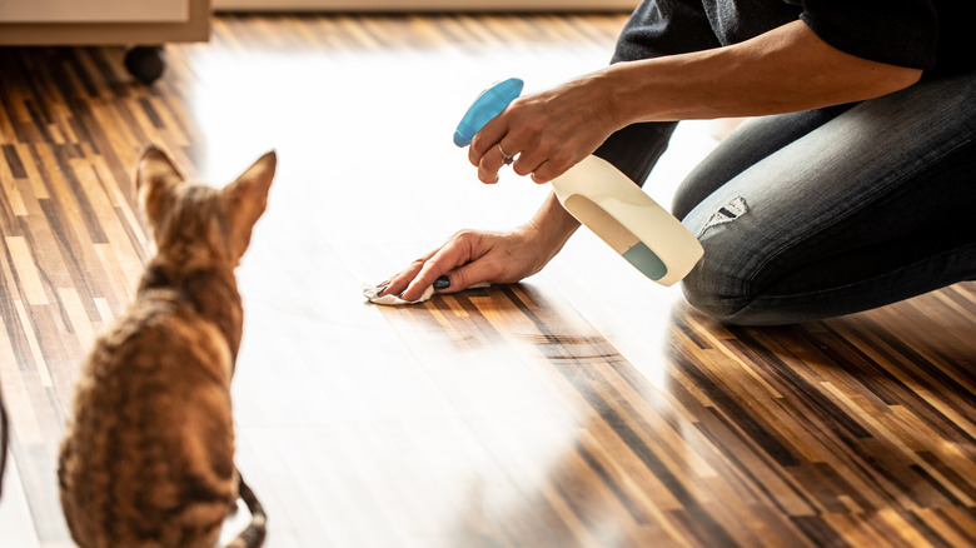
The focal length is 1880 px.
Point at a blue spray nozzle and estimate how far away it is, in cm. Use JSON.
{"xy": [487, 109], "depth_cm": 162.8}
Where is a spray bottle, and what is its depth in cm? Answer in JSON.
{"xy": [604, 200], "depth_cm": 175.2}
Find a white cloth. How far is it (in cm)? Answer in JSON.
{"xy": [397, 300], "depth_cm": 181.1}
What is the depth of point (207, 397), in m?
1.285
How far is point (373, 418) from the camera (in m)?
1.596
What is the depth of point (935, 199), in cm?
174.9
